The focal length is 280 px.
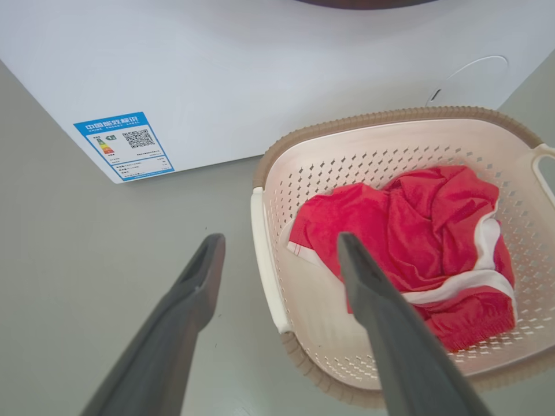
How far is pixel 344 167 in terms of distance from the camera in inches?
12.15

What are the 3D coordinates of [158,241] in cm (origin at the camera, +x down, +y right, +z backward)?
(4.5, -16.0, -37.9)

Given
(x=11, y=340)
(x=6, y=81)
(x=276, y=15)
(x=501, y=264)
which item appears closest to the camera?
(x=276, y=15)

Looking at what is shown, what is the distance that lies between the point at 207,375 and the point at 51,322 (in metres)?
0.20

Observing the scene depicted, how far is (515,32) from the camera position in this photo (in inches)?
10.60

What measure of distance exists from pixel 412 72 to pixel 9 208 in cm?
56.3

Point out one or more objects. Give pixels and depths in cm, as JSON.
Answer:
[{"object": "white washing machine", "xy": [263, 69], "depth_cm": 25.5}]

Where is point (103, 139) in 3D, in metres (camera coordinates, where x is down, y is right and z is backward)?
(-0.073, -0.185, -0.297)

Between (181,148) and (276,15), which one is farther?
(181,148)

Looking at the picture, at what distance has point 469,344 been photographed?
24.7 centimetres

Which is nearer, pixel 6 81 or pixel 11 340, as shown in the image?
pixel 11 340

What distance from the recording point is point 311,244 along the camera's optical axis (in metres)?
0.34

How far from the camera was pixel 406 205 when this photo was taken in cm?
30.8

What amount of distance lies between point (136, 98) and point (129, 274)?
222 millimetres

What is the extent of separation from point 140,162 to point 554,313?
46.2 centimetres

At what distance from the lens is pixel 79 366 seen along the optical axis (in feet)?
1.06

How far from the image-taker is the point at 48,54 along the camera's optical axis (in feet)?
0.66

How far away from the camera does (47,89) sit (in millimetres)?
229
